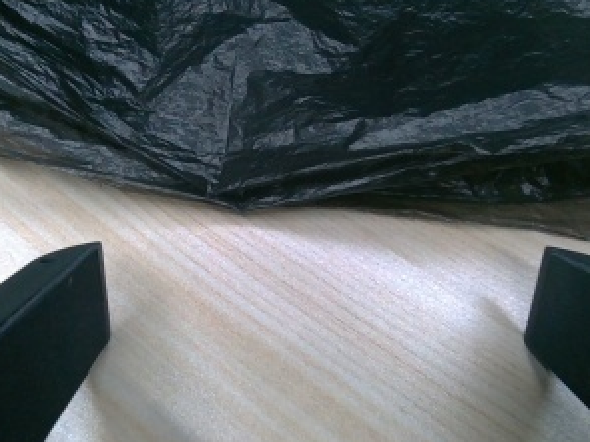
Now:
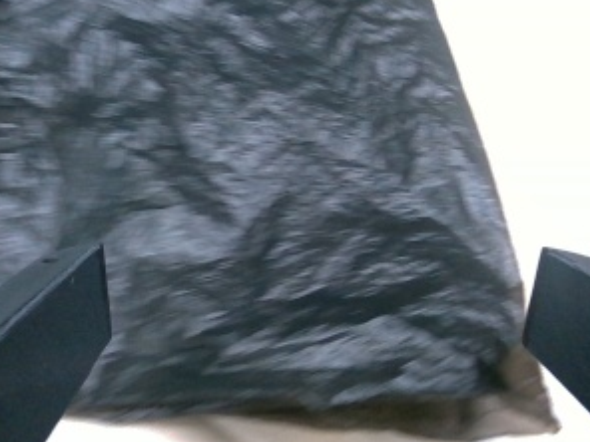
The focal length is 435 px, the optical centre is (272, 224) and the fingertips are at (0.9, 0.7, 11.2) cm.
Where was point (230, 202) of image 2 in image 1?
[344, 23]
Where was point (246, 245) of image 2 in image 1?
[368, 57]
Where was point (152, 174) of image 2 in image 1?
out of view
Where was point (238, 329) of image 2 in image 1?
[374, 114]
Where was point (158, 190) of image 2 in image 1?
[269, 7]
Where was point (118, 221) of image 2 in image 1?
[230, 35]
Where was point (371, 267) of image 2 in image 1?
[518, 56]
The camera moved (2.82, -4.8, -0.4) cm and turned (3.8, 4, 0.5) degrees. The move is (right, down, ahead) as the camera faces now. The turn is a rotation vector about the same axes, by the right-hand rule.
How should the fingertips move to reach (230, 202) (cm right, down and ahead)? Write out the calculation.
Match in image 1: (344, 23)
Lens distortion: small
With the camera's turn undone = (344, 23) rotated by (-3.8, -4, -0.5) degrees = (310, 58)
Shift in y = 58 - 202 = -144 px
Pixels from centre = 58 - 224 = -166 px
Depth = (focal length * move down - pixels from centre * move ahead) / shift = (435 * (-4.8) - (-166) * (-0.4)) / (-144) = (-2088 - 66.4) / (-144) = -2154.4 / (-144) = 15.0 cm
Right of the camera = (x - centre x) * depth / focal length = (230 - 272) * 15.0 / 435 = -1.4 cm
Down from the camera = (y - centre y) * depth / focal length = (202 - 224) * 15.0 / 435 = -0.8 cm
Offset = (right, down, depth) - fingertips = (-1.4, -0.8, 15.0) - (0.9, 0.7, 11.2) = (-2.3, -1.5, 3.8) cm
Between the fingers? no
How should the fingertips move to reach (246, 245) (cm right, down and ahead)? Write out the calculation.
Match in image 1: (368, 57)
Lens distortion: small
With the camera's turn undone = (368, 57) rotated by (-3.8, -4, -0.5) degrees = (334, 91)
Shift in y = 91 - 245 = -154 px
Pixels from centre = 91 - 224 = -133 px
Depth = (focal length * move down - pixels from centre * move ahead) / shift = (435 * (-4.8) - (-133) * (-0.4)) / (-154) = (-2088 - 53.2) / (-154) = -2141.2 / (-154) = 13.9 cm
Right of the camera = (x - centre x) * depth / focal length = (246 - 272) * 13.9 / 435 = -0.8 cm
Down from the camera = (y - centre y) * depth / focal length = (245 - 224) * 13.9 / 435 = 0.7 cm
Offset = (right, down, depth) - fingertips = (-0.8, 0.7, 13.9) - (0.9, 0.7, 11.2) = (-1.7, 0.0, 2.7) cm
Between the fingers? no
